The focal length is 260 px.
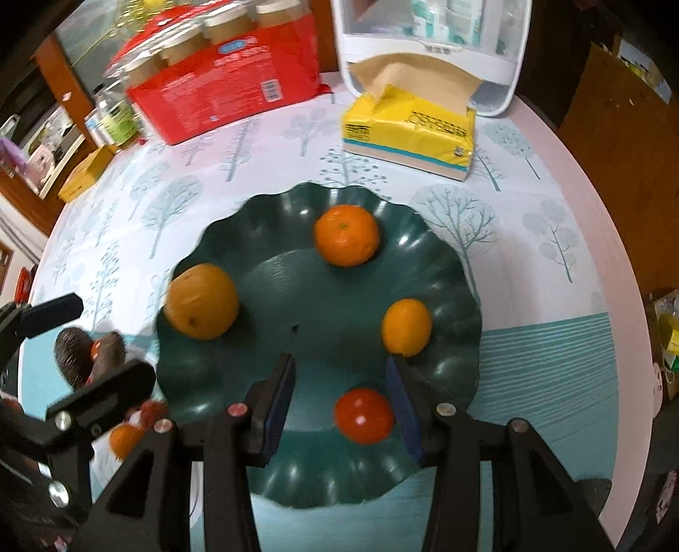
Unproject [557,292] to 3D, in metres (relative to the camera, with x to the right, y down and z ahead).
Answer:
(0.198, 0.000, 0.175)

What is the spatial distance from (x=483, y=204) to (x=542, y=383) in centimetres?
17.3

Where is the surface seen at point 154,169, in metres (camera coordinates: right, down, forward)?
(-0.303, -0.199, 0.305)

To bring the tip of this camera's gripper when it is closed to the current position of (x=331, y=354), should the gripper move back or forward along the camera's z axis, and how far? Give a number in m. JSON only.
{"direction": "forward", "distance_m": 0.043}

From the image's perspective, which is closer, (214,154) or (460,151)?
(460,151)

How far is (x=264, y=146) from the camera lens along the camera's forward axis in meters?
0.278

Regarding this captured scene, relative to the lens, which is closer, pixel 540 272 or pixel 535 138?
pixel 540 272

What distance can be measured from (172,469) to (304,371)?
0.403 ft

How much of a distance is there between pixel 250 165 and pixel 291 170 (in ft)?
0.189

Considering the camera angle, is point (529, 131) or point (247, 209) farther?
point (529, 131)

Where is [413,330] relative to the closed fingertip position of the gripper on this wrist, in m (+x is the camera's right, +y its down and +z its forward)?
(0.041, -0.014, 0.018)

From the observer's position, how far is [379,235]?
194mm

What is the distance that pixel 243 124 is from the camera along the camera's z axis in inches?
12.28

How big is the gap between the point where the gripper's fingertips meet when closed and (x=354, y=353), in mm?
42

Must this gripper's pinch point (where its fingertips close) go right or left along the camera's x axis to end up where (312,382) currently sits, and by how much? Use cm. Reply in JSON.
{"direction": "left", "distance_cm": 2.0}

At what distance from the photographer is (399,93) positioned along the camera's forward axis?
19.1 centimetres

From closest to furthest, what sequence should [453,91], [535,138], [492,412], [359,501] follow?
[359,501] < [492,412] < [453,91] < [535,138]

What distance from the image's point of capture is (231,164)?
27.2 centimetres

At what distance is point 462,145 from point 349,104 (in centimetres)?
20.4

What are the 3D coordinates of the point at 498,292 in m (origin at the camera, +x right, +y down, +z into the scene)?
(0.128, 0.000, 0.183)

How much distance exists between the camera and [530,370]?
0.156 metres

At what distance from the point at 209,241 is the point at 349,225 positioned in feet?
0.396

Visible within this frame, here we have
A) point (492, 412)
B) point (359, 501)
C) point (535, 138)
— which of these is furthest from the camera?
point (535, 138)

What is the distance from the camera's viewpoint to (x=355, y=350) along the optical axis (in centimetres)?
17.1

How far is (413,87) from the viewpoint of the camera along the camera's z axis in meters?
0.184

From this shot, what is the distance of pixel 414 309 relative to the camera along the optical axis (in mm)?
151

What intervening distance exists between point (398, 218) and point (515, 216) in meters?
0.133
